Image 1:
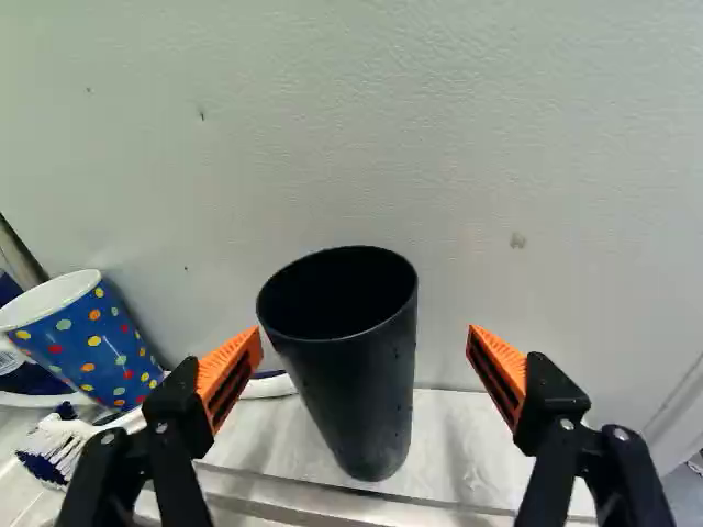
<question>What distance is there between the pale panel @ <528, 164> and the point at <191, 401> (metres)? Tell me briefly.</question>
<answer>Close to 0.204 m.</answer>
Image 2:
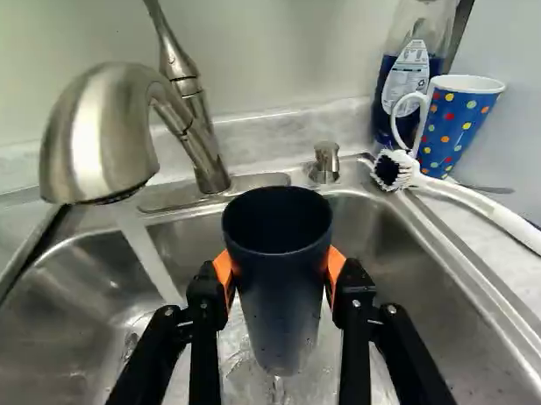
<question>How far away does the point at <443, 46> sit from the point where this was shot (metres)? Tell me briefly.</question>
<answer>Around 0.295 m.</answer>
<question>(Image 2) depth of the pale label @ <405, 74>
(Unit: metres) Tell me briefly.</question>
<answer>0.326 m.</answer>
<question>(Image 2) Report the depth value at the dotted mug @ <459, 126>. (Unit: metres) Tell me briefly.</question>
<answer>Around 0.279 m.</answer>
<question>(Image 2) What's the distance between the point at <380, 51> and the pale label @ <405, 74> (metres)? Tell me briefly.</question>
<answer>Just about 0.079 m.</answer>
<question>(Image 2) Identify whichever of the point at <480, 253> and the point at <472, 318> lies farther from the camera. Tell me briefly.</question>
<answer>The point at <480, 253> is more distant.</answer>
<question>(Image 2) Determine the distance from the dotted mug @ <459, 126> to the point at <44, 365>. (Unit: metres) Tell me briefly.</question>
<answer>Just about 0.640 m.</answer>
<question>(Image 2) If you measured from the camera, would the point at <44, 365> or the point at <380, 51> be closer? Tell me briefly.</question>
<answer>The point at <44, 365> sits closer.</answer>
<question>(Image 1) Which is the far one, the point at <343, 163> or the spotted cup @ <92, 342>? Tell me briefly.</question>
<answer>The spotted cup @ <92, 342> is further away.</answer>
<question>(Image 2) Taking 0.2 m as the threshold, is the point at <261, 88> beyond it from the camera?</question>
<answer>yes</answer>
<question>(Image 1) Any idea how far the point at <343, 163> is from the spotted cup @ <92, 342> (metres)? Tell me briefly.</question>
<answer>~0.283 m</answer>
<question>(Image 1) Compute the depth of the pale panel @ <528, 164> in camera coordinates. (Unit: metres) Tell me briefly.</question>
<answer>Approximately 0.148 m.</answer>
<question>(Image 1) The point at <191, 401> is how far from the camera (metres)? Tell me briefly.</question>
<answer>It's roughly 0.107 m from the lens.</answer>
